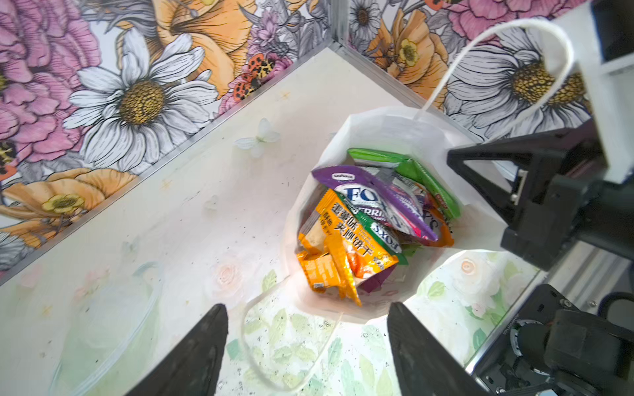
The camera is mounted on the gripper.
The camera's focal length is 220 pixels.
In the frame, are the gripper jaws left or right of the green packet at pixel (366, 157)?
left
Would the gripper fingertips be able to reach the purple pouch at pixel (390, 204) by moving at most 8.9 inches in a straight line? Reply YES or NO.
YES
